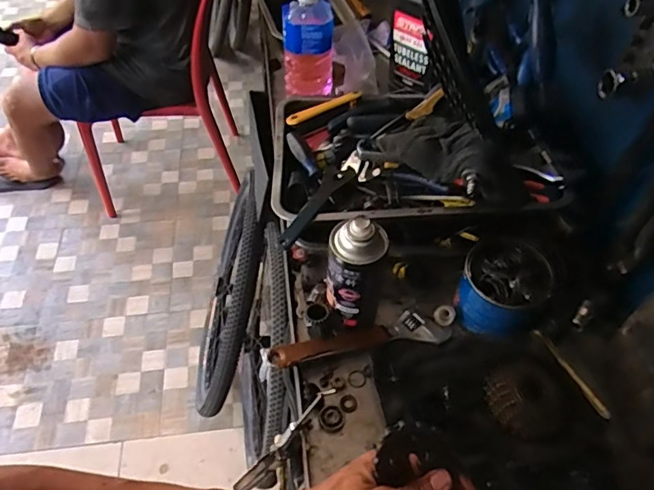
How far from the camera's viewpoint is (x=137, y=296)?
1.73 meters

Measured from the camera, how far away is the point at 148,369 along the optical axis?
5.101ft

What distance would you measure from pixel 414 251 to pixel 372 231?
0.623 ft

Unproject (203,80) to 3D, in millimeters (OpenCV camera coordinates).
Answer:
(-384, -511, 1597)

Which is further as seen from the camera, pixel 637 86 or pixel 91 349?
pixel 91 349

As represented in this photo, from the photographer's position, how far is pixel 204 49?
59.98 inches

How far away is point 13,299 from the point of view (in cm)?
169.3

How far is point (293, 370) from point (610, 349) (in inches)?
14.80

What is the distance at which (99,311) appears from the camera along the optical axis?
1.70 m

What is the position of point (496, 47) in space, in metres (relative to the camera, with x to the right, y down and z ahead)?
(0.301, -0.350, 0.911)

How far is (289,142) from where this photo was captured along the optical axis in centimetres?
75.0

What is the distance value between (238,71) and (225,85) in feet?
0.71

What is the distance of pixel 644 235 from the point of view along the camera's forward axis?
1.930 feet

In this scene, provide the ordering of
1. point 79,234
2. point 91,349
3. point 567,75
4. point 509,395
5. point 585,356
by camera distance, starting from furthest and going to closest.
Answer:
point 79,234 → point 91,349 → point 567,75 → point 585,356 → point 509,395

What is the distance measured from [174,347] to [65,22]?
1.01 metres

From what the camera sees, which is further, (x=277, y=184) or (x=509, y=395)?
(x=277, y=184)

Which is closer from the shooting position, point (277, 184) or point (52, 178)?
point (277, 184)

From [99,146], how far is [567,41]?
195.7 centimetres

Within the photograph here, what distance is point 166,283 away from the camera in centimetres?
174.6

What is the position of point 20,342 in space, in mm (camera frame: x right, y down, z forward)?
(-951, 303, 1594)

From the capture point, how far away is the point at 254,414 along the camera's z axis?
1447 millimetres

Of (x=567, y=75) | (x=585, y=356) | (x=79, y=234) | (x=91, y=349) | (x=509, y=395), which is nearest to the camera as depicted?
(x=509, y=395)

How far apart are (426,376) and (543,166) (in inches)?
12.53
